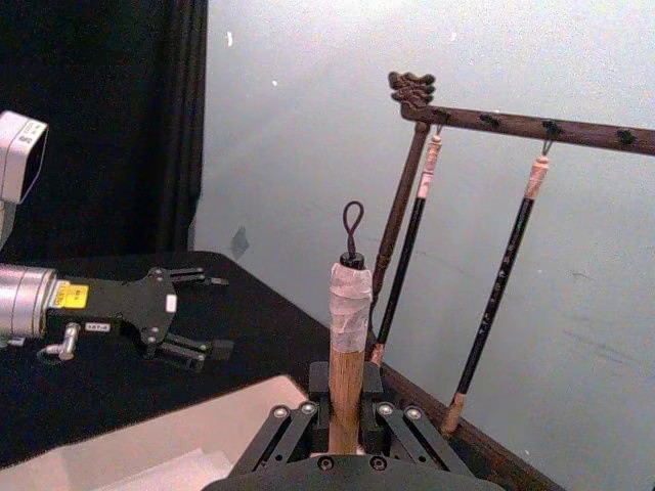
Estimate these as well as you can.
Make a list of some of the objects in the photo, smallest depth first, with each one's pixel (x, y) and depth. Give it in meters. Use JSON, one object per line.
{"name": "beige felt mat", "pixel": [225, 425], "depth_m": 0.415}
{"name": "black curtain", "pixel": [118, 86], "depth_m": 0.853}

